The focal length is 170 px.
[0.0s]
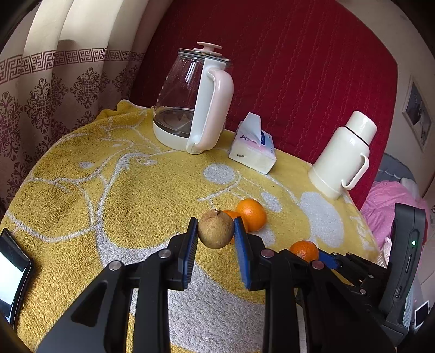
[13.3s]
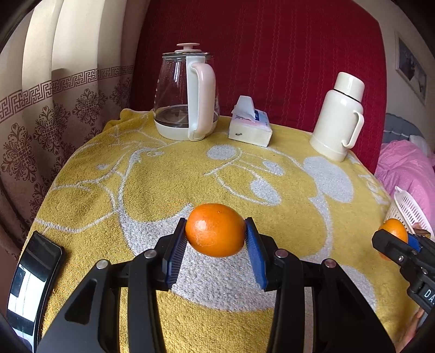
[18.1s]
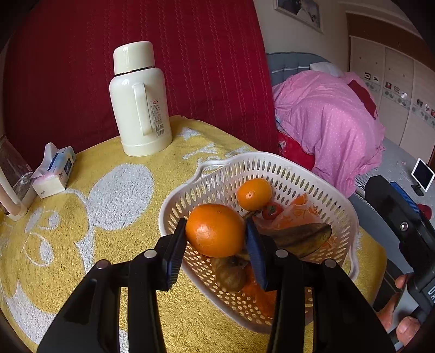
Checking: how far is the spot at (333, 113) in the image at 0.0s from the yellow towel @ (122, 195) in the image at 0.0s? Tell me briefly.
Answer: I'd say 107.5 centimetres.
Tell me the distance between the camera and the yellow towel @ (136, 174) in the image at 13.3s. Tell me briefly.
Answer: Depth: 22.9 centimetres.
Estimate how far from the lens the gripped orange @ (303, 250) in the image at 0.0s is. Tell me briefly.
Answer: Close to 15.5 centimetres.
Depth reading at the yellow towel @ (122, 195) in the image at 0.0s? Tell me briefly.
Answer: 18.0 centimetres or so.
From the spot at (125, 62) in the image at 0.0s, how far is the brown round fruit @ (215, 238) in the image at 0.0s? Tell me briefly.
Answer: About 79.8 centimetres apart.
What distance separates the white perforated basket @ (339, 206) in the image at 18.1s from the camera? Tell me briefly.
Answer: Somewhere near 14.8 centimetres.
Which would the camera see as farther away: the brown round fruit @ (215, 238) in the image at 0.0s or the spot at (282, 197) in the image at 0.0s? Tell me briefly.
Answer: Looks like the spot at (282, 197) in the image at 0.0s.
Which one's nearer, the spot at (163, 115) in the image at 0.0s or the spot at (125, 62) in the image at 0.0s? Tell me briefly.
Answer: The spot at (163, 115) in the image at 0.0s, I think.
